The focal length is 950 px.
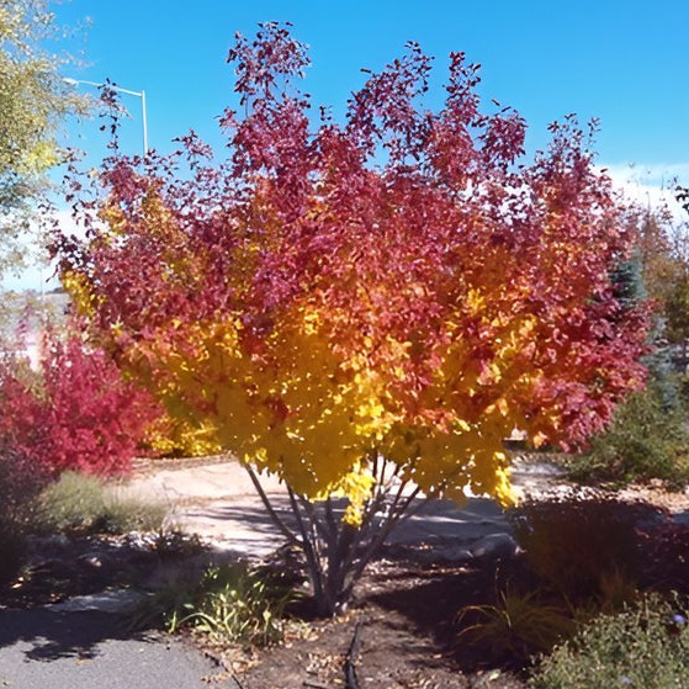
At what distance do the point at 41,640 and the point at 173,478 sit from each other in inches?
245

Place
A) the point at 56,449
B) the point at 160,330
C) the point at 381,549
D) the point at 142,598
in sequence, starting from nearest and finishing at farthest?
the point at 160,330 < the point at 142,598 < the point at 381,549 < the point at 56,449

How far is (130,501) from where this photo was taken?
8762mm

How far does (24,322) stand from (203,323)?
30.7 feet

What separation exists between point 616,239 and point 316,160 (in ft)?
5.62

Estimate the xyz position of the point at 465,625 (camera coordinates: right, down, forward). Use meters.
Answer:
(0.71, 1.65, 5.54)

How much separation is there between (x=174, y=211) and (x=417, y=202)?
1.35 m

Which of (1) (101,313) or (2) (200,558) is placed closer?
(1) (101,313)

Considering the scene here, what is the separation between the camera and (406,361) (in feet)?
15.5

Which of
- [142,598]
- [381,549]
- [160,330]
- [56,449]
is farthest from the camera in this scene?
[56,449]

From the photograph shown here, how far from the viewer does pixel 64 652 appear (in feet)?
17.7

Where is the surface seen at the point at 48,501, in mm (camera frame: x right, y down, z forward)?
(-2573, 1361, 8232)

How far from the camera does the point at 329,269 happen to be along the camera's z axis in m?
4.59

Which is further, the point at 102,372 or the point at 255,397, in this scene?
the point at 102,372

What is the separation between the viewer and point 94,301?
518 centimetres

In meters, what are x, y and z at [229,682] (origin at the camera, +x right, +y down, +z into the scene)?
(-0.60, 1.76, 4.93)

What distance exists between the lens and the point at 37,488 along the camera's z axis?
7.15 meters

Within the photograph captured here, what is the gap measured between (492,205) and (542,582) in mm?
2492

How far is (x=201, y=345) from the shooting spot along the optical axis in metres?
5.04

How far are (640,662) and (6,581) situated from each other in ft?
16.0

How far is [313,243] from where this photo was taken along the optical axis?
456cm

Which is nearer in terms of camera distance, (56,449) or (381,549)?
(381,549)

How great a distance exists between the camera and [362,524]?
234 inches
